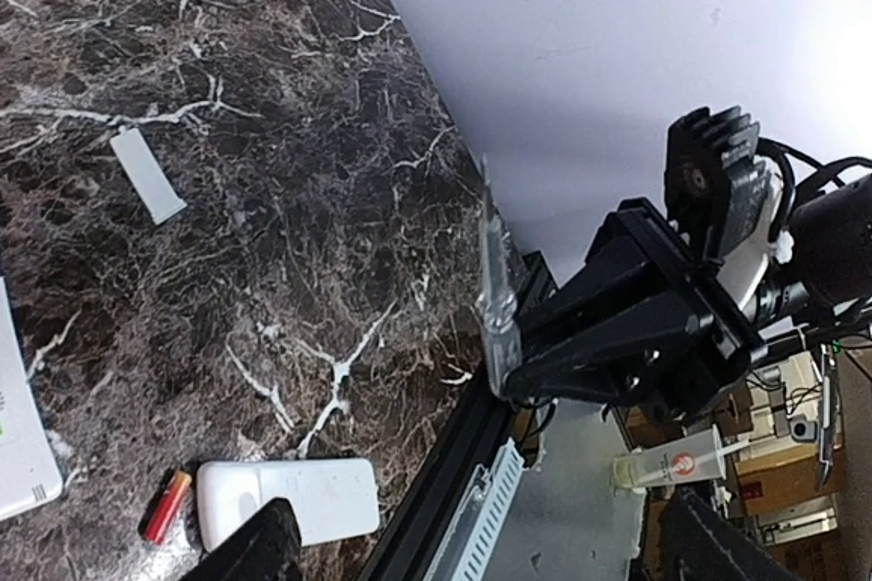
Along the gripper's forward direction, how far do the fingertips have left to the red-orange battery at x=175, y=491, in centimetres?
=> I'd say 8.5 cm.
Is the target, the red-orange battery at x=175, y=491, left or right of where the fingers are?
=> Should be left.
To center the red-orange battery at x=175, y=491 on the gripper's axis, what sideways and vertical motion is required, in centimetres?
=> The gripper should go 15.4 cm to the left and 11.4 cm down.
